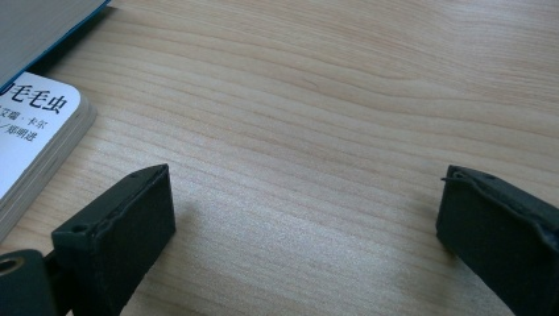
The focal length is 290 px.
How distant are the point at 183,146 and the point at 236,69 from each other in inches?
1.76

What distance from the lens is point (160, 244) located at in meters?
0.08

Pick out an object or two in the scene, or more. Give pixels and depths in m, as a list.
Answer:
- small white book (33,124): 0.104 m

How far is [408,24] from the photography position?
0.473ft

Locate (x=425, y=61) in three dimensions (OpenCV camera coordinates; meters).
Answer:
(0.069, -0.046, 0.133)

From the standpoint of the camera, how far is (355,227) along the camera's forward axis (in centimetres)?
9.8

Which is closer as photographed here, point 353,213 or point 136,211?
point 136,211

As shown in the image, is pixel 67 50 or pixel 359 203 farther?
pixel 67 50

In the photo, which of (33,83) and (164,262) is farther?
(33,83)

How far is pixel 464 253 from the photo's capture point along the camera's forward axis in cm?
7.6

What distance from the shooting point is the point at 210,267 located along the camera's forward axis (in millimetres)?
92

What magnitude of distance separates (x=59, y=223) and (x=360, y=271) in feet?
0.34

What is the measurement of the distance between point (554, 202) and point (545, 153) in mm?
20

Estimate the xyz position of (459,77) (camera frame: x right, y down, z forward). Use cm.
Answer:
(8.2, -3.7, 12.9)

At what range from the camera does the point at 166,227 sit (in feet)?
0.28

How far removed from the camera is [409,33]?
0.14 meters

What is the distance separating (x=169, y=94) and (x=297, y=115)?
5.7cm

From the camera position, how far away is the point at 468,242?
7.5 centimetres
